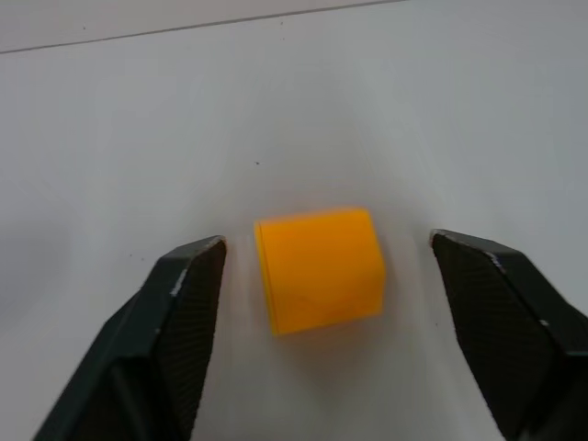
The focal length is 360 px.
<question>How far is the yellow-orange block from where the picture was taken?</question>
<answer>about 9.3 centimeters</answer>
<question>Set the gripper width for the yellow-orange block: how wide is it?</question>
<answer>about 3.2 centimeters</answer>
